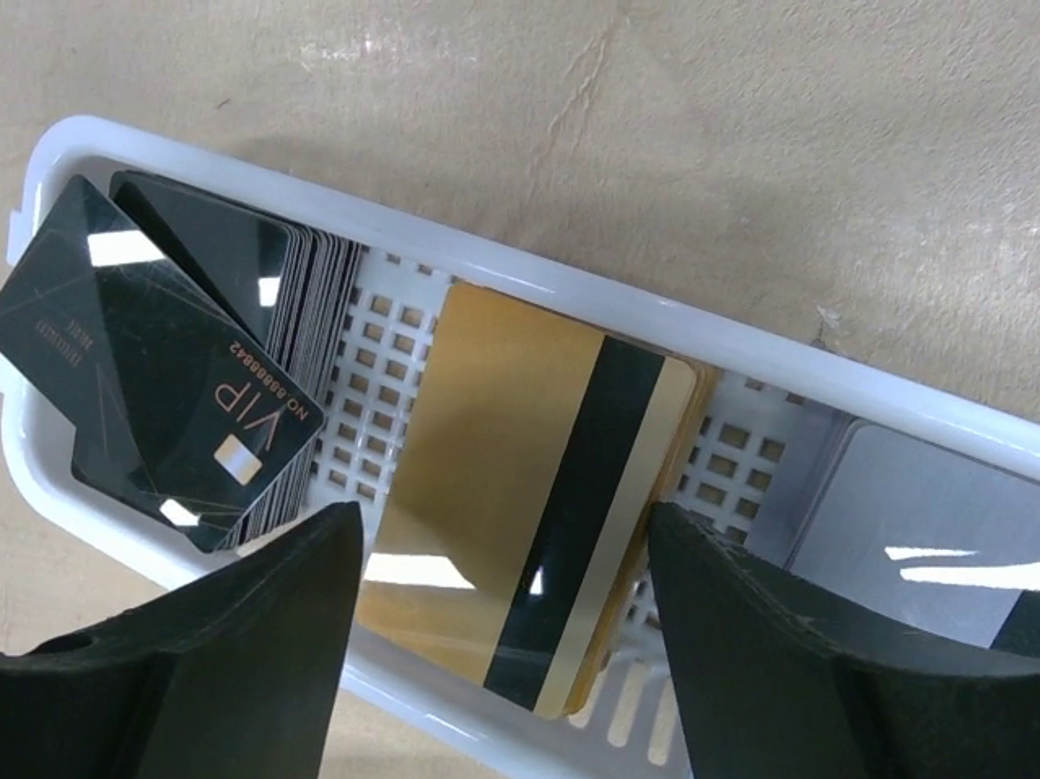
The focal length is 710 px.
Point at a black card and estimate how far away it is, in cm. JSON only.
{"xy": [145, 365], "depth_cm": 17.4}
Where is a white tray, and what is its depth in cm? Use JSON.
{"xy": [620, 740], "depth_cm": 16.6}
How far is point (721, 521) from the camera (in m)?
0.17
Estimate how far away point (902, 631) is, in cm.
8.2
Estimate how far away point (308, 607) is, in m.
0.10
